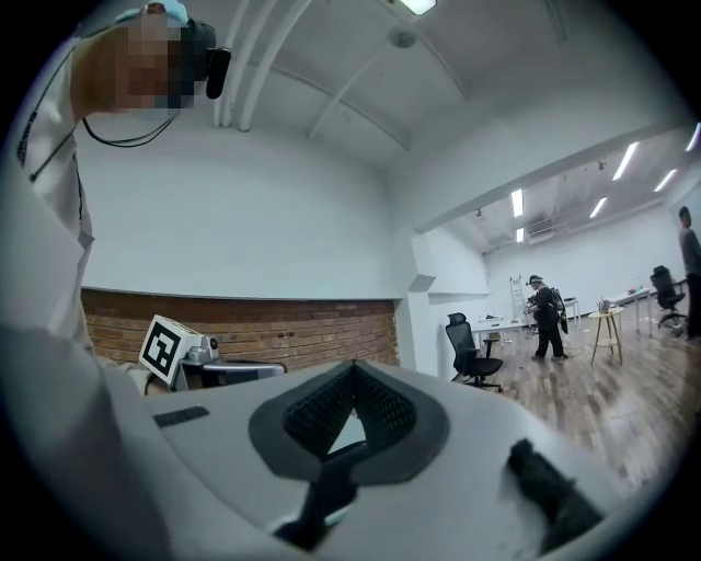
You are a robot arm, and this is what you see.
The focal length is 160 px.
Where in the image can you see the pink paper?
Can't see any pink paper.
Where in the image do you see the brick wall, and how far from the camera (in feet)?
x=295, y=340, 3 ft
